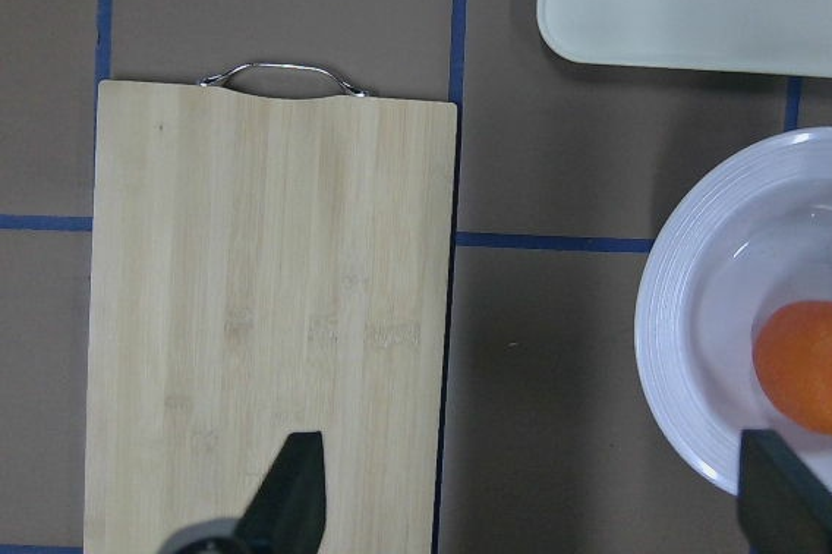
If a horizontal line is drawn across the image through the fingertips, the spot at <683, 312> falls above it.
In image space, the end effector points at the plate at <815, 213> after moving up.
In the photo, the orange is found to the right of the gripper.
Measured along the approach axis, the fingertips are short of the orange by 250 mm.
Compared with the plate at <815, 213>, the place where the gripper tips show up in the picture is lower.
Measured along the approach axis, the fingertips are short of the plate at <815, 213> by 307 mm.
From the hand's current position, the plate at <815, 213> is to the right.
